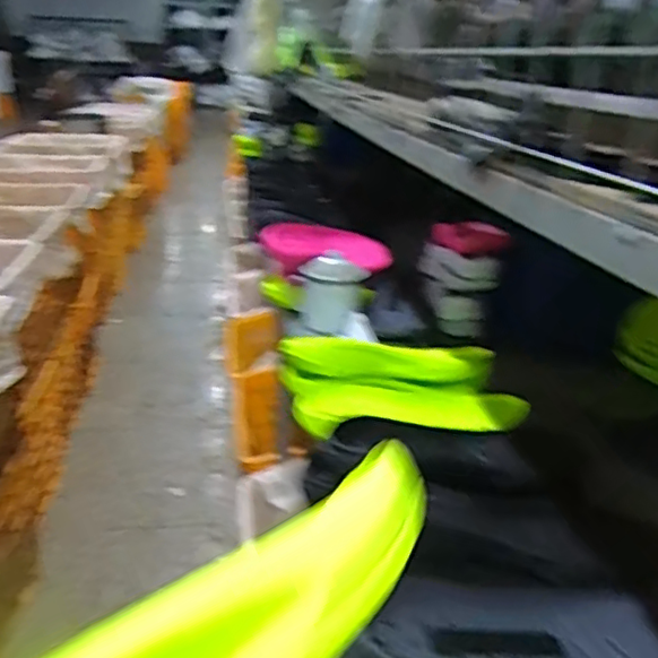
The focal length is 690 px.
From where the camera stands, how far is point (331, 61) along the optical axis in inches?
71.87

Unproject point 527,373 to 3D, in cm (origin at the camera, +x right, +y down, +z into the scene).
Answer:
(31.2, 7.0, 108.6)

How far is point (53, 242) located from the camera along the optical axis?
7.914 ft

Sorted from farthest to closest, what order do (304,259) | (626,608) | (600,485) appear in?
1. (304,259)
2. (600,485)
3. (626,608)

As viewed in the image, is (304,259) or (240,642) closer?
(240,642)

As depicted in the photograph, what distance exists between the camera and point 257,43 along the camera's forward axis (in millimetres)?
2442

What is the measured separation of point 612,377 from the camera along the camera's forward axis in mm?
1016

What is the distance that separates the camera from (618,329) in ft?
3.344

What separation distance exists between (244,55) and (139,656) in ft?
8.625

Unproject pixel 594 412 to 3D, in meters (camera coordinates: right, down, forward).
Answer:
(0.388, 0.122, 1.013)

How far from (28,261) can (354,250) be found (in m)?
1.236

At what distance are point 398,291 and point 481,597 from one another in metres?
0.804

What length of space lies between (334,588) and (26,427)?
2031mm

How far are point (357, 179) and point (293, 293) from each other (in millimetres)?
876

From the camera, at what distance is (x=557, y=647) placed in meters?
0.531

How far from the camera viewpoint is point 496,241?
1148 mm

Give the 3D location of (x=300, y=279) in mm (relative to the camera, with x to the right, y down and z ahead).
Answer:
(-50, -86, 1210)

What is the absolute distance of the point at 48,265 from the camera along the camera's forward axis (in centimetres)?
224.4

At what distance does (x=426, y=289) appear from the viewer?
3.916 ft

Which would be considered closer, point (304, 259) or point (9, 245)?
point (304, 259)

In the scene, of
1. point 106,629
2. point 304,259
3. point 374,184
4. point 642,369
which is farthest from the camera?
point 374,184

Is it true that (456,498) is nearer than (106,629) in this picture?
No

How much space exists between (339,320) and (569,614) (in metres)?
0.687
